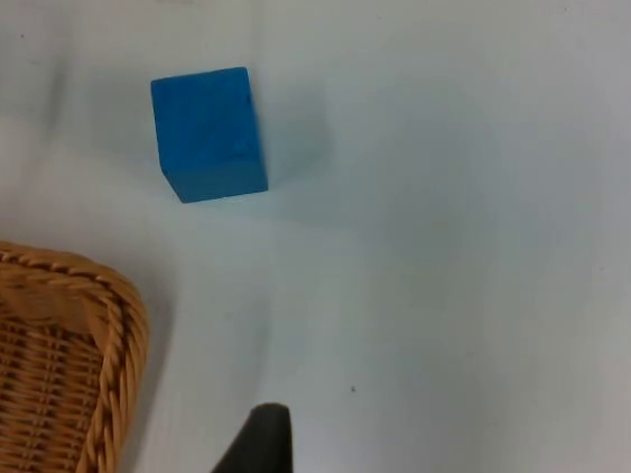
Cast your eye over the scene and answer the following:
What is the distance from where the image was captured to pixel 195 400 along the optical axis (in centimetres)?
35.3

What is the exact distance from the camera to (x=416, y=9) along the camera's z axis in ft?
1.370

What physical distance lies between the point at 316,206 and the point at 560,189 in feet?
0.445

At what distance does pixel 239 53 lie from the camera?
412 mm

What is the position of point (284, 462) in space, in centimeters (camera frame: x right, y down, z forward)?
(-0.4, 3.1, 9.4)

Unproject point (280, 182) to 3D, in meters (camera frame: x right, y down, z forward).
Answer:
(-0.020, -0.031, 0.387)

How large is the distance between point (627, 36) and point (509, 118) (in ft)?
0.290

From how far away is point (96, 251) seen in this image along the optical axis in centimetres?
37.9

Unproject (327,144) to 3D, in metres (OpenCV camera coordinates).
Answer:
(0.007, -0.053, 0.394)

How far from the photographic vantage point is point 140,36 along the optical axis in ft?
1.371

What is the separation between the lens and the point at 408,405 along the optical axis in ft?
1.143

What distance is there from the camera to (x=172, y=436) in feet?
1.140

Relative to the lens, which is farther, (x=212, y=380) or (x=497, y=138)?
(x=497, y=138)

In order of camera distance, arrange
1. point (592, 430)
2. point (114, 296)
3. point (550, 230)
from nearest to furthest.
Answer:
point (114, 296) → point (592, 430) → point (550, 230)

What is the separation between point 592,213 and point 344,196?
0.136m

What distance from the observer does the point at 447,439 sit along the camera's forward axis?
1.125ft

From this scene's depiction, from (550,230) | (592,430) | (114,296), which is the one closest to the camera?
(114,296)

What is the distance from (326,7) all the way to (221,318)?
19.9 centimetres

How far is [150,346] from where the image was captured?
0.362m

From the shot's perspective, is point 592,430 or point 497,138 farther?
point 497,138

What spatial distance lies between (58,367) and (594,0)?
0.367m

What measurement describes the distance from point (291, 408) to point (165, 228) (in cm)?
12.2

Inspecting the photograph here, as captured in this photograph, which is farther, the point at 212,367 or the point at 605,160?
the point at 605,160
